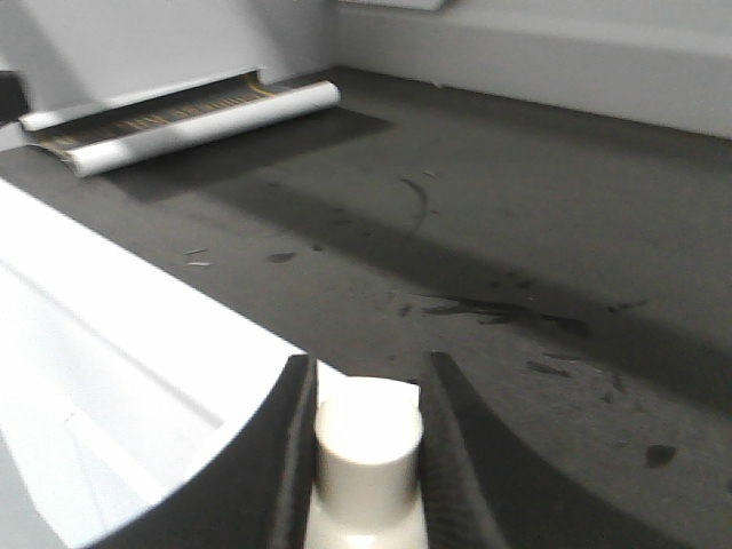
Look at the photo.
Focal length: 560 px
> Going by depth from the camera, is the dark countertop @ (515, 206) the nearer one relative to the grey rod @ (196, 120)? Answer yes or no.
Yes
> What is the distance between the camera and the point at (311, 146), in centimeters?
About 78.4 centimeters
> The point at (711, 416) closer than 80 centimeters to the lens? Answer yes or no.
Yes
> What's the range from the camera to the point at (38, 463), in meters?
About 0.819 meters
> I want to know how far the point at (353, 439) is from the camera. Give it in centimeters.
About 10.7 centimeters
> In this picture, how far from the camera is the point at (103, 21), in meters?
About 0.830 meters
